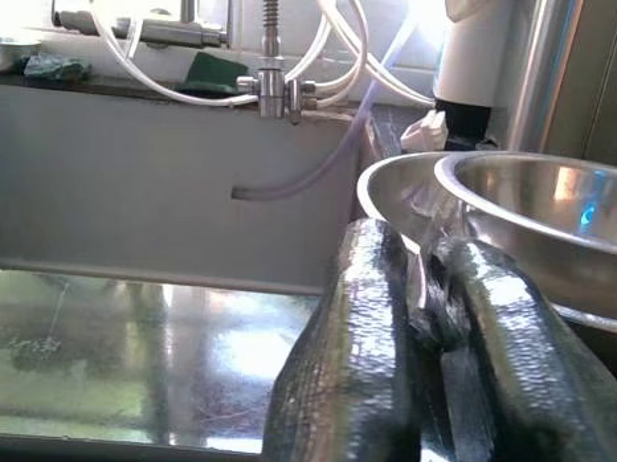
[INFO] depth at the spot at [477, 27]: 46.3 centimetres
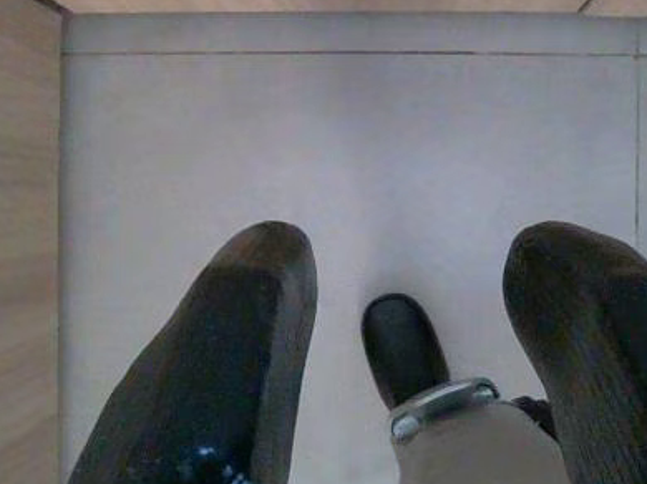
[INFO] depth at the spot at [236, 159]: 67.3 centimetres
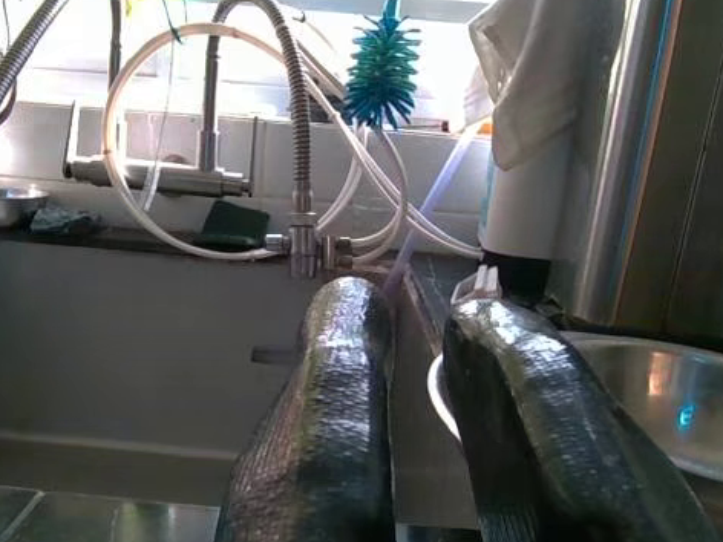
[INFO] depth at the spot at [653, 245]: 40.7 centimetres
